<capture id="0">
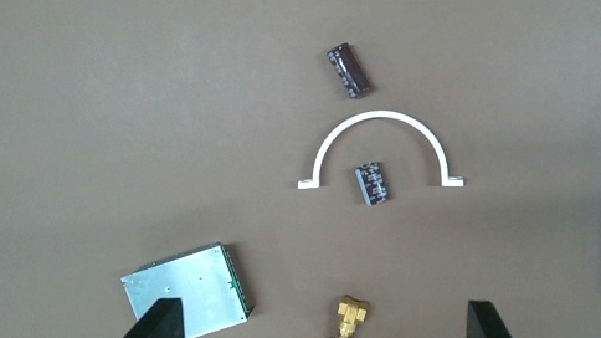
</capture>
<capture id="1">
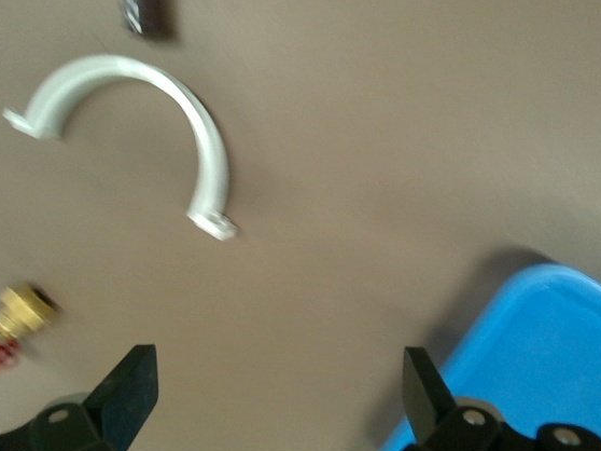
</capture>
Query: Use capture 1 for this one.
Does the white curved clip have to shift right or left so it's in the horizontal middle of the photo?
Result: Right.
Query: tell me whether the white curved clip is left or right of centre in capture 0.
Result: Right.
